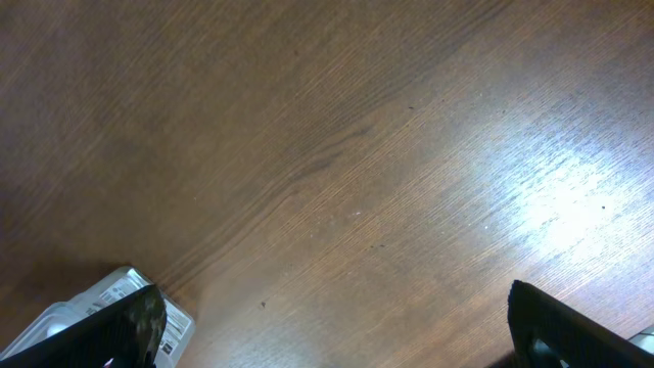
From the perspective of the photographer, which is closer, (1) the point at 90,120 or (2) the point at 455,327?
(1) the point at 90,120

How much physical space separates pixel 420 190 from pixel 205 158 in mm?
224

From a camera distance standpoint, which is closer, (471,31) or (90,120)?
(471,31)

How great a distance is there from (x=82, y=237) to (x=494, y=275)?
0.461m

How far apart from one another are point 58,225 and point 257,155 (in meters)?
0.244

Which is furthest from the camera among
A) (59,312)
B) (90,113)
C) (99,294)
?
(90,113)

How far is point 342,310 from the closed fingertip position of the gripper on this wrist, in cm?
30.7

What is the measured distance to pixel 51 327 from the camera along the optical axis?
28.2 centimetres

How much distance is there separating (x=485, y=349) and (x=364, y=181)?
0.249m

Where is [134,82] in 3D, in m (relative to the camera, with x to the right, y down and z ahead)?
(-0.188, -0.100, 0.327)

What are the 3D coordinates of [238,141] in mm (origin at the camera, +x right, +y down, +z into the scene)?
(-87, -42, 337)

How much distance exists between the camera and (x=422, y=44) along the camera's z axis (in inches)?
12.07

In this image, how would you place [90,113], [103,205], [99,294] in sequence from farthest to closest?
[103,205] → [90,113] → [99,294]

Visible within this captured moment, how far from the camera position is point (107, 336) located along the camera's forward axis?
66mm

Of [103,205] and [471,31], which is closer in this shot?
[471,31]

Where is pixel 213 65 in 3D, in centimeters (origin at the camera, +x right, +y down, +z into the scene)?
(-10.7, -11.3, 32.0)

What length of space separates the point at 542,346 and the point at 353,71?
281 millimetres

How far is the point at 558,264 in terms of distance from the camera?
1.161ft

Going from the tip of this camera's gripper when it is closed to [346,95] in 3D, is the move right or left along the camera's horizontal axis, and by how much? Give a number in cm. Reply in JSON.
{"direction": "right", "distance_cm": 2.2}

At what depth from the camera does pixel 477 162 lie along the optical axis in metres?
0.331

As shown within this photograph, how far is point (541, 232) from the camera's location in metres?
0.346

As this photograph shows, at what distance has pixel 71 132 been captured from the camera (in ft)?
1.125

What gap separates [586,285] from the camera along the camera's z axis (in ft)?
1.176

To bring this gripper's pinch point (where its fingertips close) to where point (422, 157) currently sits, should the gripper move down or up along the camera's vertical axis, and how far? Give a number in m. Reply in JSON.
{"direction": "up", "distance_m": 0.060}

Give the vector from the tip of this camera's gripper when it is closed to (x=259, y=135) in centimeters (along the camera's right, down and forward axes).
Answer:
(-6.5, -8.2, 24.0)

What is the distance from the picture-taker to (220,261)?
1.218ft

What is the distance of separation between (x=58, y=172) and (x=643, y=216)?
0.615 m
